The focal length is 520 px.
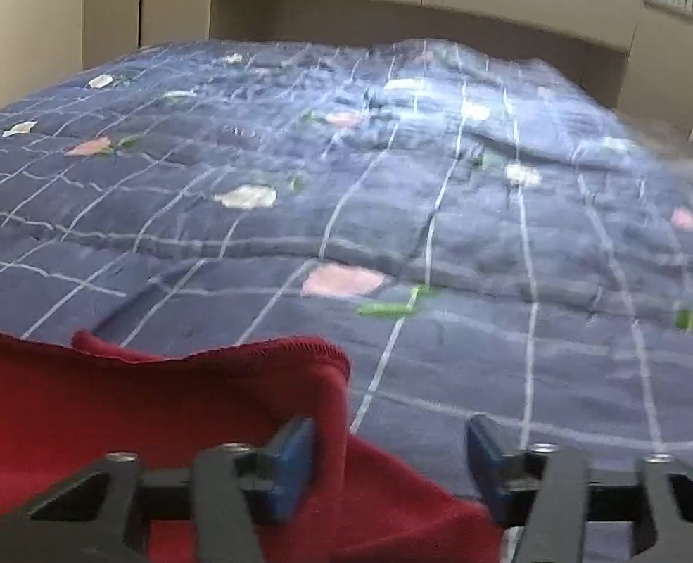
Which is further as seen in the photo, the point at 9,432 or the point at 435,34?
the point at 435,34

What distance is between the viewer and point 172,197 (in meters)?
0.405

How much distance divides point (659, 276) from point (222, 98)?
58.4 centimetres

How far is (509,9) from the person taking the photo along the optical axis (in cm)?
140.3

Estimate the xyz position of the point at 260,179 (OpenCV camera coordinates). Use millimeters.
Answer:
(-75, -88, 446)

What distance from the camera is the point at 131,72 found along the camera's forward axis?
2.655 feet

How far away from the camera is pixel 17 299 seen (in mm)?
273

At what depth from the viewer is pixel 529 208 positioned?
415mm

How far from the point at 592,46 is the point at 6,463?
1838 mm

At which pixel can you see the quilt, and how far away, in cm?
[454, 208], 39.9 cm

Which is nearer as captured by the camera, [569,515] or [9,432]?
[569,515]

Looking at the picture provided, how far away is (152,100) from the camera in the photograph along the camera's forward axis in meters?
0.652

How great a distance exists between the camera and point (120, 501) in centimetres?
7.4

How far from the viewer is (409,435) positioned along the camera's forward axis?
0.671 ft

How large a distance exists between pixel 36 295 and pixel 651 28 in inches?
68.13

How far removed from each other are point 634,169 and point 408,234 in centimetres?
34.3

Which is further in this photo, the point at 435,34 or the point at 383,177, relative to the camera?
the point at 435,34

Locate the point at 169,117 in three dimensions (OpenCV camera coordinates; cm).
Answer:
(-21.3, -19.4, 58.2)
